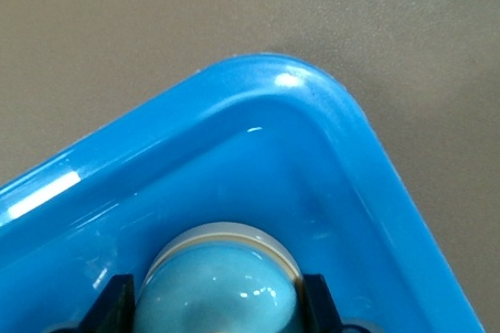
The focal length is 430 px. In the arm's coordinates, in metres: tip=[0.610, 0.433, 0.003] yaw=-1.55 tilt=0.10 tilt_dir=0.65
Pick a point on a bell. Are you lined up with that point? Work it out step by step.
Bell: at (215, 310)
Going straight down, the gripper lands at: (217, 291)
Offset right in the image ≈ 0.004 m
Offset up in the image ≈ 0.009 m (as if seen from straight overhead; perspective puts the point's pixel below the landing spot)
Image right, in the arm's axes = (cos(yaw), sin(yaw)) = (cos(-1.55), sin(-1.55)) = (0.021, -1.000)
Image up, in the arm's axes = (-sin(yaw), cos(yaw)) = (1.000, 0.021)
Move = offset right * image right + offset up * image up = 0.004 * (0.021, -1.000) + 0.009 * (1.000, 0.021) = (0.009, -0.004) m
Target = tip + move = (0.610, 0.433) + (0.009, -0.004) = (0.619, 0.429) m
Length of the move = sqrt(0.009^2 + (-0.004)^2) = 0.010 m
Lined up (within 0.02 m)? 0.010 < 0.02, so yes
